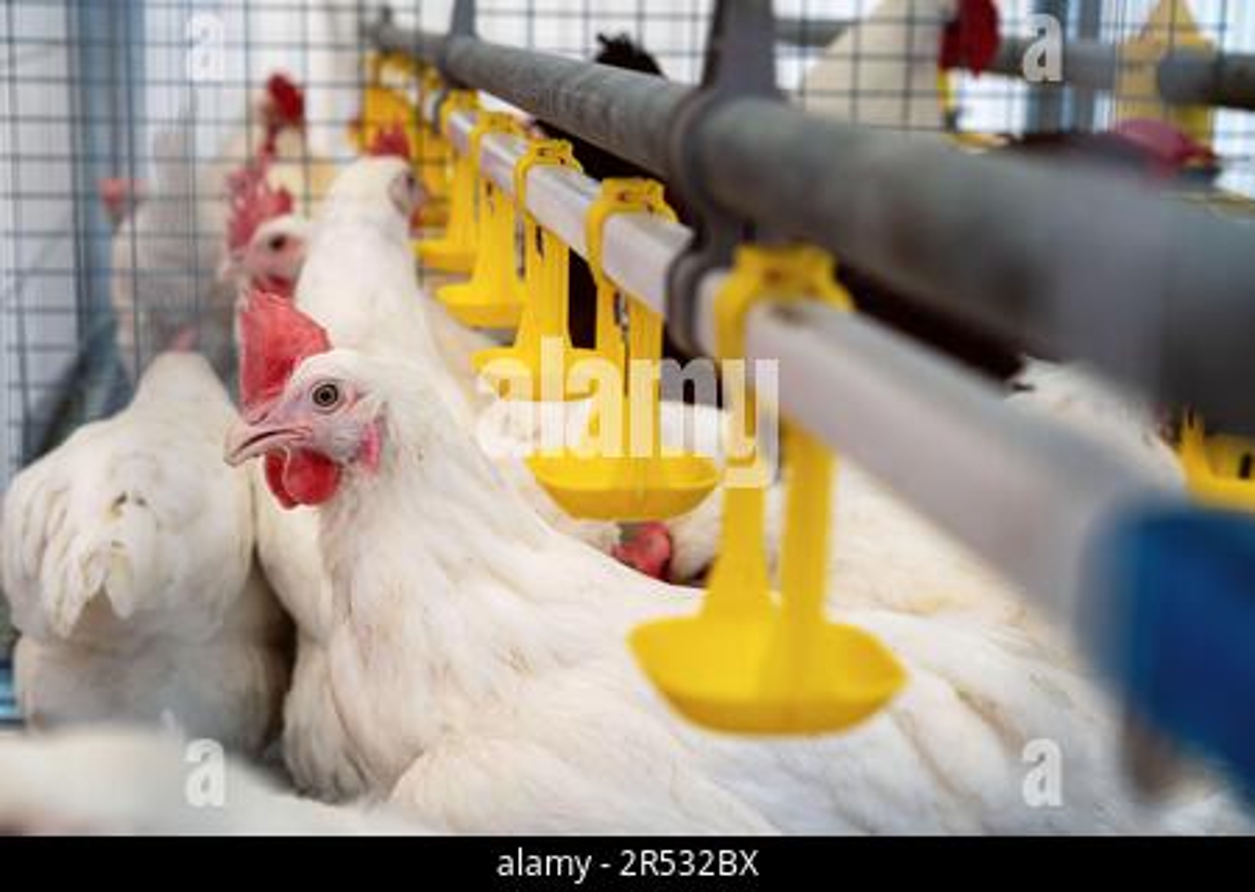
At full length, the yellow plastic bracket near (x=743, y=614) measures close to 12cm.
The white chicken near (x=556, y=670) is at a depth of 106cm.
